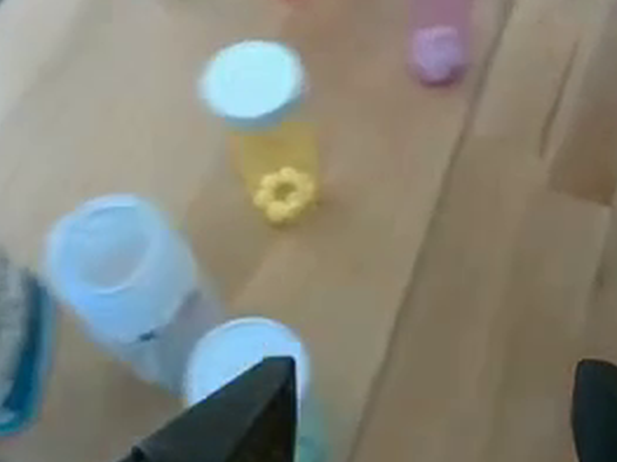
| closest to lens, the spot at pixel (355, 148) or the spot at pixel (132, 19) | spot at pixel (355, 148) |
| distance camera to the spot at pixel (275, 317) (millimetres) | 237 |
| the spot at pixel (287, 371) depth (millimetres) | 100 |
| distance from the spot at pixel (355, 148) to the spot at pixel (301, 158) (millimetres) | 40 |
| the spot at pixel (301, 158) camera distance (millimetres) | 229 |
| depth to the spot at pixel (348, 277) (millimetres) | 240 |
